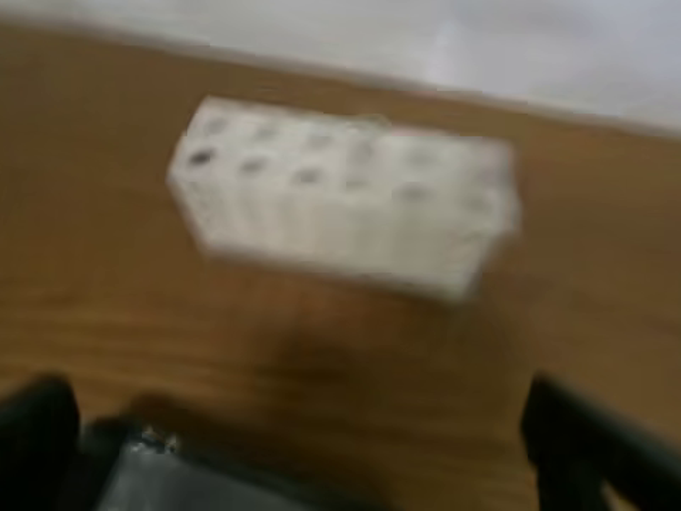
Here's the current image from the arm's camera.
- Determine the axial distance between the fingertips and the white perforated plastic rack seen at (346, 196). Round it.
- 17 centimetres
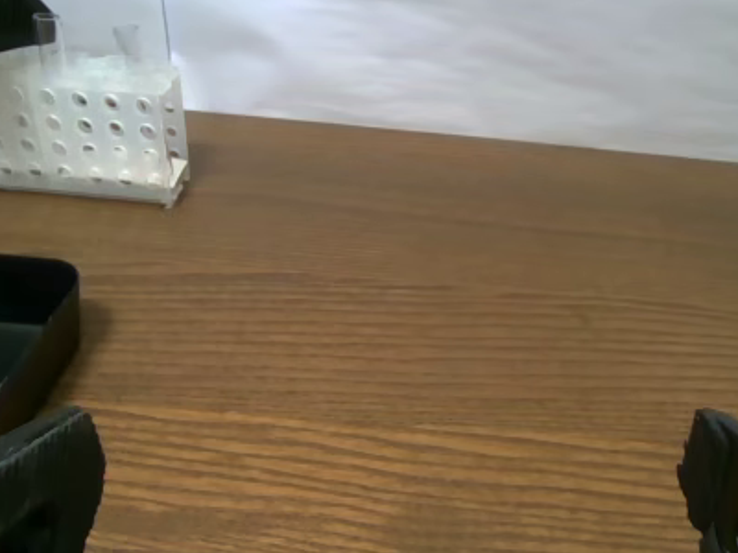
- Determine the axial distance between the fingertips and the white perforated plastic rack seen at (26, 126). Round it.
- 34 centimetres
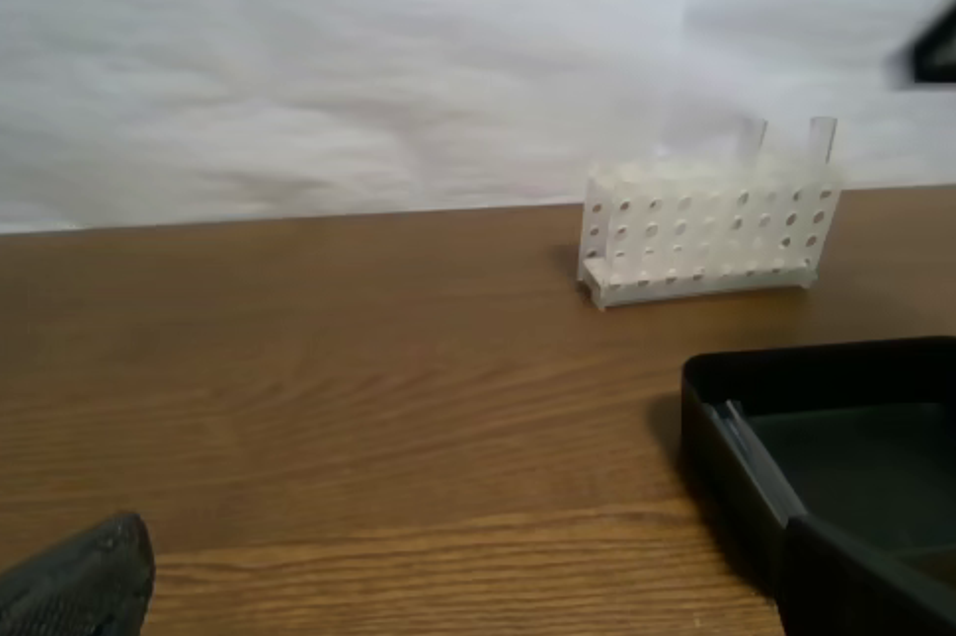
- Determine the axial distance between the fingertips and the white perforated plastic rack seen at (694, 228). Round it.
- 38 centimetres
